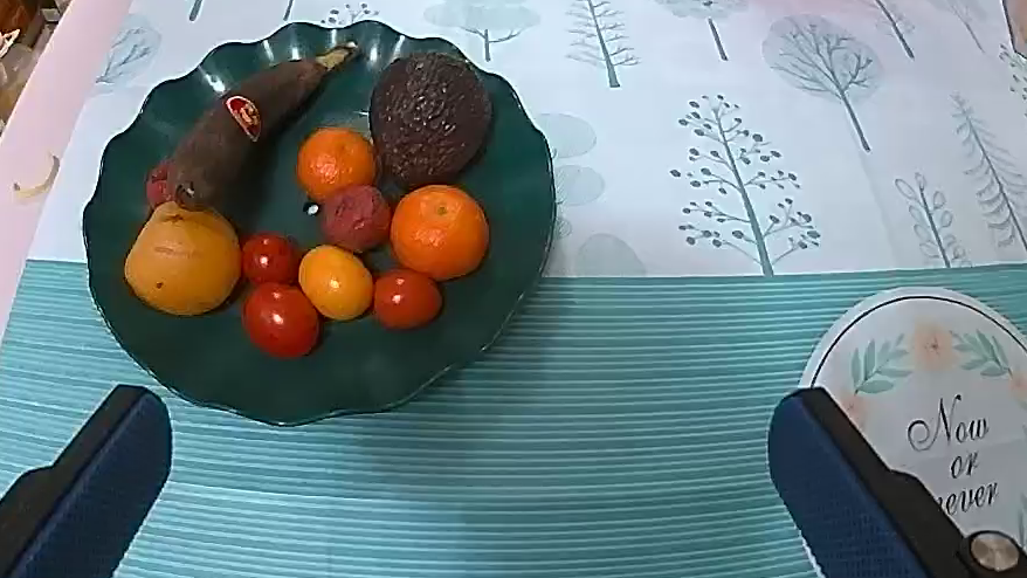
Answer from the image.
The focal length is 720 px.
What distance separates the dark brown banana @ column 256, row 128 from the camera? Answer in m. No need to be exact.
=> Roughly 0.36 m from the viewpoint.
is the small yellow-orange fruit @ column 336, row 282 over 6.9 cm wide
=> no
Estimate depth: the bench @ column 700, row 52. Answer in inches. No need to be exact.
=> The camera is 18 in from the bench @ column 700, row 52.
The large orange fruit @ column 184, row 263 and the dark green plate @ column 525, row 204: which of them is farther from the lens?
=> It's the dark green plate.
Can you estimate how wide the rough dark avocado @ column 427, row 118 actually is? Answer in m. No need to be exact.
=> Roughly 0.06 m.
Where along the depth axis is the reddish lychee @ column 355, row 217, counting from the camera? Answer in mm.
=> It's 323 mm away.
